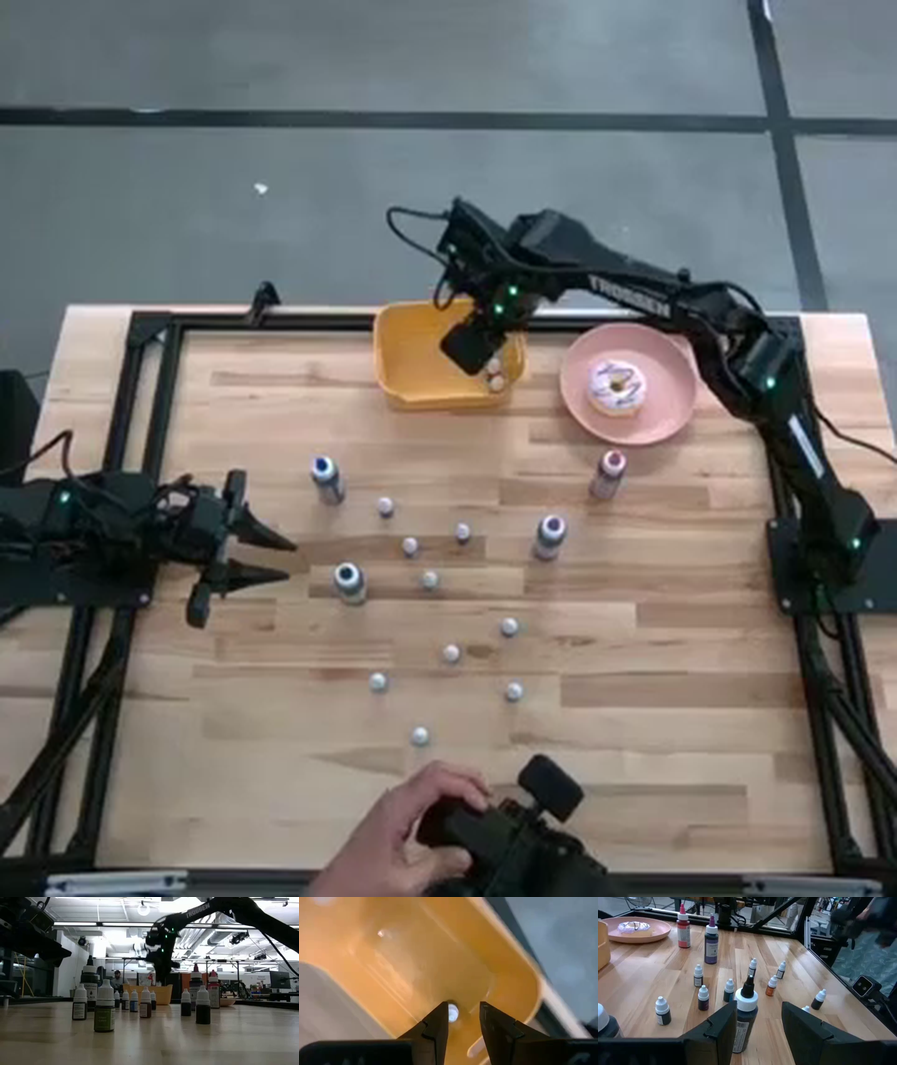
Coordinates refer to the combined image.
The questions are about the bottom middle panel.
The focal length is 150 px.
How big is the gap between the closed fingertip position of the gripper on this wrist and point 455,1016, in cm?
8.9

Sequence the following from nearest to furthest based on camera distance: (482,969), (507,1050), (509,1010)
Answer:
(507,1050)
(509,1010)
(482,969)

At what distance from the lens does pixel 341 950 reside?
0.580 feet

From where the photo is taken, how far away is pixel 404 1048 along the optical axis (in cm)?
3.5

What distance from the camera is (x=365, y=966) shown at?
7.73 inches

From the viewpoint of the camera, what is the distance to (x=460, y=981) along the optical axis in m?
0.201

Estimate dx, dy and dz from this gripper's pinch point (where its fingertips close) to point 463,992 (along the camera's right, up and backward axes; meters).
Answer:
(0.006, 0.004, -0.093)

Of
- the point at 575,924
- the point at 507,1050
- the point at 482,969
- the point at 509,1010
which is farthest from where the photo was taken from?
the point at 575,924

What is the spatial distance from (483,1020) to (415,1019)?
13.2 centimetres

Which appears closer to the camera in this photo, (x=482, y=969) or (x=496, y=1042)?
(x=496, y=1042)

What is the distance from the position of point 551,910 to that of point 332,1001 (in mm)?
1075

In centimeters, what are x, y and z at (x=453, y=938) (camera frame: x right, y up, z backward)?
(0.3, 5.5, -19.6)

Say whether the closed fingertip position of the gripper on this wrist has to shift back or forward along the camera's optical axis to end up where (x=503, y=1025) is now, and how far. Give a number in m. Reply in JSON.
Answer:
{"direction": "back", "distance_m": 0.040}

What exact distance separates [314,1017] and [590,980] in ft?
3.996

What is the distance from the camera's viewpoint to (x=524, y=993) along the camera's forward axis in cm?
16.7

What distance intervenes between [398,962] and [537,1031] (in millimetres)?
177

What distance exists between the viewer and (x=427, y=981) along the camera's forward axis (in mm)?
201

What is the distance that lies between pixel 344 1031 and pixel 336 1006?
0.120 feet

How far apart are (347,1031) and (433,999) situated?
0.125 metres

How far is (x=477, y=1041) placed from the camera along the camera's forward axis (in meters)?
0.195

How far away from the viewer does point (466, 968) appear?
20.0cm

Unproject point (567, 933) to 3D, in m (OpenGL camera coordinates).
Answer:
(0.672, 0.278, -0.862)

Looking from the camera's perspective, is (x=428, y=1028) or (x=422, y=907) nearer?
(x=428, y=1028)

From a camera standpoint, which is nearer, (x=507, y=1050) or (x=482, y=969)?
(x=507, y=1050)

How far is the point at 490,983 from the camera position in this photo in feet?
0.661

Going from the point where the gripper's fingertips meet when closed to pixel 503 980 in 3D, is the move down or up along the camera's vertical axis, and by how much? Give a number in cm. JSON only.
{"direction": "up", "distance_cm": 2.0}

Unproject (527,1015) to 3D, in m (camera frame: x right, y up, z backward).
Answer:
(0.080, -0.035, -0.156)
